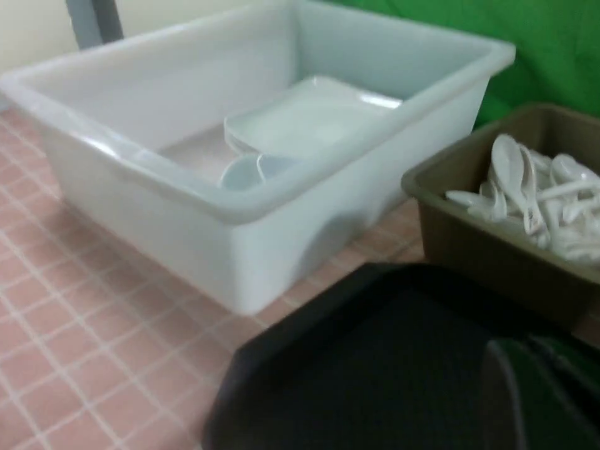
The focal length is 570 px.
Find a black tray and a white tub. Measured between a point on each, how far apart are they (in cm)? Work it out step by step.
Black tray: at (354, 379), depth ≈ 48.4 cm
White tub: at (129, 102), depth ≈ 77.0 cm
Gap across the image ≈ 41.6 cm
Depth gap = 77.0 − 48.4 = 28.6 cm
Straight-line distance = √(gap across the image² + depth gap²) = √(41.6² + 28.6²) = 50.5 cm
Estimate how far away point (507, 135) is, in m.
0.711
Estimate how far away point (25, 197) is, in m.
0.718
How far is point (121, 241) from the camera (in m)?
0.644
